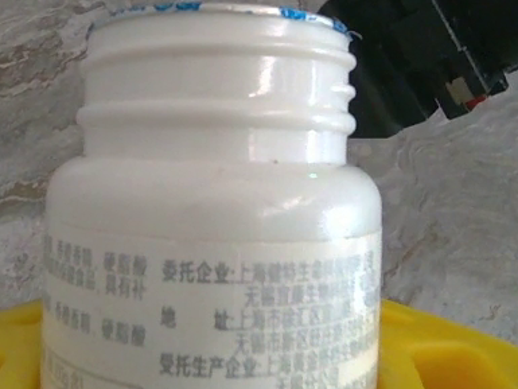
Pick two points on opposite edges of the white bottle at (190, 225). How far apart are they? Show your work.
Real size ≈ 4.1 cm
Edges: (46, 225), (381, 225)
Size in pixels = 381 - 46 = 335 px
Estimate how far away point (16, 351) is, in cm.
6.9
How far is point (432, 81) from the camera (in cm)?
20.2
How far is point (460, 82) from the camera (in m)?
0.187
